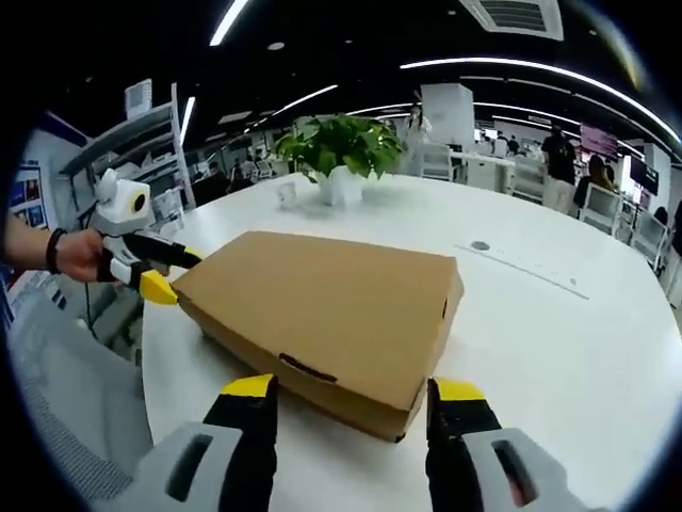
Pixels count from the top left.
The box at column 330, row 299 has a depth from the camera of six inches.
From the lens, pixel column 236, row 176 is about one hundred eighty-two inches away.
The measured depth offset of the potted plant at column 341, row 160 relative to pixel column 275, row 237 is twelve inches.
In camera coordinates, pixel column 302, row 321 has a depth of six inches.
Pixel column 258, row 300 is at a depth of seven inches.
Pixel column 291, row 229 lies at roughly twenty-two inches from the camera.
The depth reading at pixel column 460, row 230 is eighteen inches.
